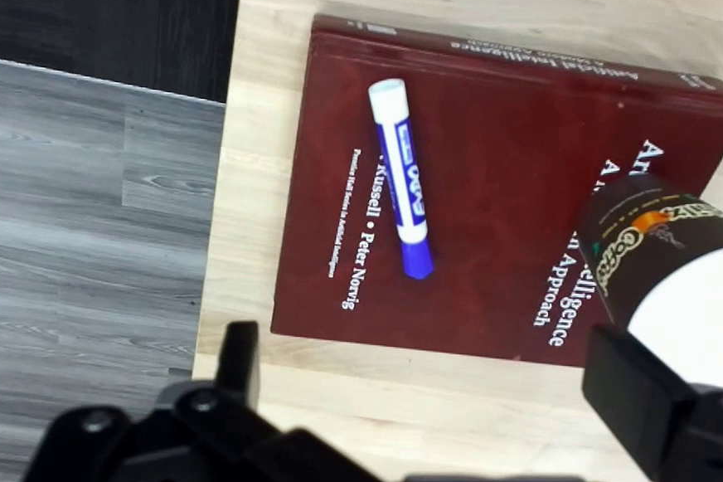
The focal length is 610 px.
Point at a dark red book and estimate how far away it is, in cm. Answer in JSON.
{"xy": [541, 123], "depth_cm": 33.5}
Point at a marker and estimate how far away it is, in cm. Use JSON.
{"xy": [390, 104], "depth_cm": 31.6}
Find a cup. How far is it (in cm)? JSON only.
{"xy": [717, 293], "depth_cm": 26.5}
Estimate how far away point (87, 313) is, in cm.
151.1
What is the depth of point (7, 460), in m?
1.804
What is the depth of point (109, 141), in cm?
127.4
